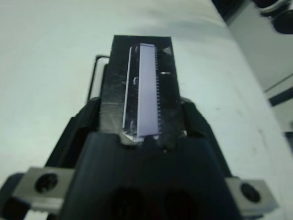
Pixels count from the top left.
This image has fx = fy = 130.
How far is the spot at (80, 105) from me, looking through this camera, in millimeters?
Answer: 145 millimeters.
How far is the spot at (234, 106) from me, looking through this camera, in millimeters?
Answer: 197 millimeters.
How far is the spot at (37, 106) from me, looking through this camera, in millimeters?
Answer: 134 millimeters.
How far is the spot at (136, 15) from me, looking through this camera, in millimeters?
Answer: 262 millimeters.
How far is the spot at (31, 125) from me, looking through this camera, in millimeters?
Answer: 124 millimeters.
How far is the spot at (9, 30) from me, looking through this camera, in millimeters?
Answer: 174 millimeters.
